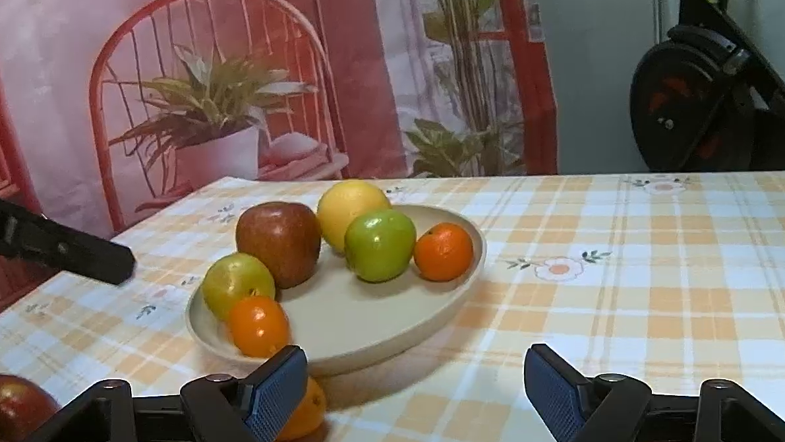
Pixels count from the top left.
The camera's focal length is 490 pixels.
Prompt: For my lab report, what is the width of the small orange at pixel (443,254)? (in inches) Number only.
Response: 1.5

Prompt: Range to the red apple at pixel (278,233)? (in inches) Number only.
Response: 12.5

Prompt: Which has the larger depth value, the plate or the lemon at pixel (351,197)?
Response: lemon

